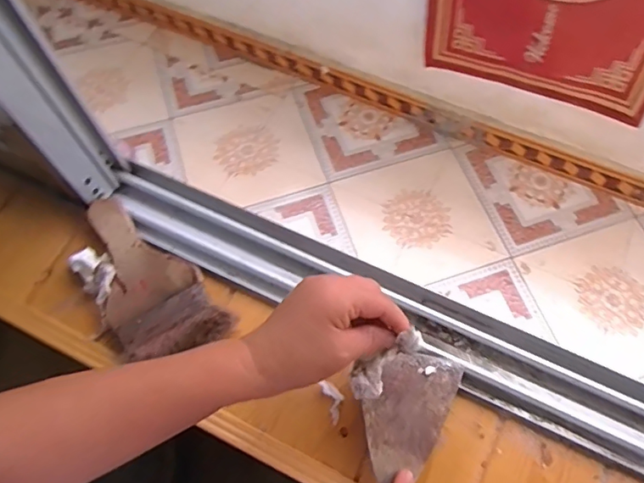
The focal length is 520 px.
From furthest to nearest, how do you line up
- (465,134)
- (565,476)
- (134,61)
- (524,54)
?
(134,61), (465,134), (524,54), (565,476)

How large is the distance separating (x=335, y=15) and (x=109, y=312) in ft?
4.257

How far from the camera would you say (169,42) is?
192.5cm

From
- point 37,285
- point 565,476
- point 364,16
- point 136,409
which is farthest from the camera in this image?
point 364,16

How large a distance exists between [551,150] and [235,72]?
1.079 m

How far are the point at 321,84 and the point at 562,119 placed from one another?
31.04 inches

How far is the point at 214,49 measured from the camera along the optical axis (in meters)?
1.885

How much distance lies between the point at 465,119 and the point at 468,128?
2.9cm

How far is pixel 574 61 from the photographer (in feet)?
4.038

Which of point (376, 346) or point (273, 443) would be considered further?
point (273, 443)

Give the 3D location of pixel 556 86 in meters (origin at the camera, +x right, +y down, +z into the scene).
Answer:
(0.598, -0.396, 1.304)

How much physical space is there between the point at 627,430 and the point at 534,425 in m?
0.086

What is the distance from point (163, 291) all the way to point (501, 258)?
1.175 metres

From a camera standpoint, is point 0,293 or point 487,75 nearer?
point 0,293

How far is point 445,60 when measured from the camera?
4.612 feet

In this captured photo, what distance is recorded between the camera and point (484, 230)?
1.515 m

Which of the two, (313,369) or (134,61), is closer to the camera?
(313,369)

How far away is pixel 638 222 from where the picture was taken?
148.2cm

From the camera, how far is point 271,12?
1697 millimetres

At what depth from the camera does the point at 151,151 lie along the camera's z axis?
1.740 m

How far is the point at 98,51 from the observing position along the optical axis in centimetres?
192.3

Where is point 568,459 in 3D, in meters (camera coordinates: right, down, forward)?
(0.207, 0.183, 0.429)

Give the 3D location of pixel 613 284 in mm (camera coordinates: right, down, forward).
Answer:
(812, 119, 1417)
